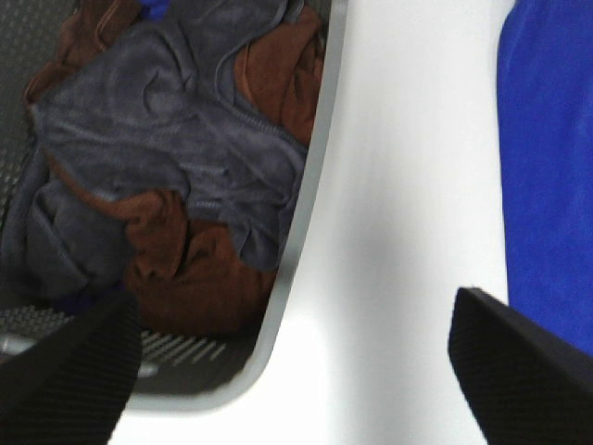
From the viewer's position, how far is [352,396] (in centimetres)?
41.7

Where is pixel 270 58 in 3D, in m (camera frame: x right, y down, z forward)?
(-0.022, -0.127, 0.407)

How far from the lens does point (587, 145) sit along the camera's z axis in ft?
1.460

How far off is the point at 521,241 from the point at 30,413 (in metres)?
0.441

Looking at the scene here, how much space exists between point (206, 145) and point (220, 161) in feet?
0.063

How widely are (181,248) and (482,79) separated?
337 millimetres

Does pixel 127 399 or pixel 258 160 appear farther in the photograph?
pixel 258 160

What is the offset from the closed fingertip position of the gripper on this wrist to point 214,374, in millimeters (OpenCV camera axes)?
(-49, 73, 159)

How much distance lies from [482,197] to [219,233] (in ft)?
0.828

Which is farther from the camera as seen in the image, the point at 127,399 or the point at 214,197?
the point at 214,197

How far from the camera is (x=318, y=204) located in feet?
1.467

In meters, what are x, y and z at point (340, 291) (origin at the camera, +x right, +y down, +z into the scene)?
(0.043, 0.084, 0.432)

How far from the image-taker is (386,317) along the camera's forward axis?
0.427 metres

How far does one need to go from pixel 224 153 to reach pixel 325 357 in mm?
208

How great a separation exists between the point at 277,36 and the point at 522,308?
0.332 metres

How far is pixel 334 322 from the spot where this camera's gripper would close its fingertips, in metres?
0.320

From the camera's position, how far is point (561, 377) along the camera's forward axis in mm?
77

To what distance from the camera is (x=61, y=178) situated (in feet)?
1.271

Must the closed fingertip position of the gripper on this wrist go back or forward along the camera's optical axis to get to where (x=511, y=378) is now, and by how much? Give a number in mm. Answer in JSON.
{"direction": "back", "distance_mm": 28}

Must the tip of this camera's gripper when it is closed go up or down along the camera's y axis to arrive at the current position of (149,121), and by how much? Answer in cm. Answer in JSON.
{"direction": "up", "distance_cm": 10.2}

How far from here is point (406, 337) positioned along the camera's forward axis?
0.423 metres

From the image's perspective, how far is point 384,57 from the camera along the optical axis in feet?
1.544

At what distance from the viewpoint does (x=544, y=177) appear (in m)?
0.442

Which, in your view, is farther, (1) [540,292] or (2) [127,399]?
(1) [540,292]

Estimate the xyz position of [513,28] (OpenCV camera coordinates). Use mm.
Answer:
(221, -176, 466)
